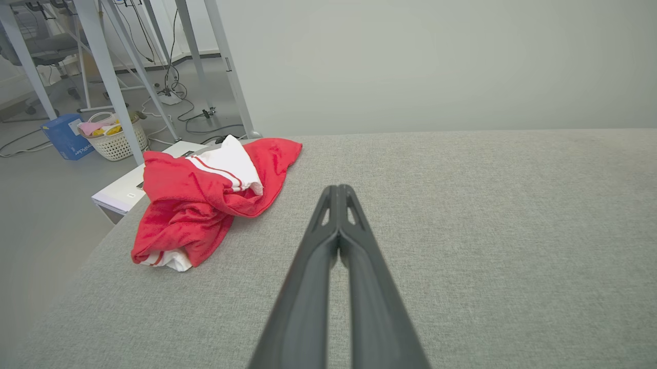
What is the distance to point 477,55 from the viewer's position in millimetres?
532

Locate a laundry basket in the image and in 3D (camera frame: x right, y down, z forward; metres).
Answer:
(110, 139), at (-0.965, -0.168, 1.080)

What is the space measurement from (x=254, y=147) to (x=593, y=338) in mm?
424

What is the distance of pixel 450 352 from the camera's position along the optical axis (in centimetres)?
18.1

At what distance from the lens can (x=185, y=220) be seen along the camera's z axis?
0.249 m

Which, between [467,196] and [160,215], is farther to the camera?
[467,196]

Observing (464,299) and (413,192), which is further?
(413,192)

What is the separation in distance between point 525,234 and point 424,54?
1.469 feet

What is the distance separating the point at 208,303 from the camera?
0.743 ft

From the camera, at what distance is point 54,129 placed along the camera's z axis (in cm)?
109.4

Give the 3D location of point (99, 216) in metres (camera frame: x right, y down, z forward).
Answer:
(-0.812, 0.140, 0.864)

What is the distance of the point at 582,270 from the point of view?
0.212 metres

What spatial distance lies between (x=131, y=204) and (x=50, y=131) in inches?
37.18

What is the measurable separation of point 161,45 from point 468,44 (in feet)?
7.518

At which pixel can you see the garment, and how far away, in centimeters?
(199,205), 25.0 centimeters

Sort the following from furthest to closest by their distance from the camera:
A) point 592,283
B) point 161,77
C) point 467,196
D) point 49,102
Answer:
point 161,77
point 49,102
point 467,196
point 592,283

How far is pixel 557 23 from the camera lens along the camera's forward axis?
18.56 inches

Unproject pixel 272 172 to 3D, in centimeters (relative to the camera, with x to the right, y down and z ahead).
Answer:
(-7.6, -0.5, 34.6)

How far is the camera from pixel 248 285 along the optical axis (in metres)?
0.236
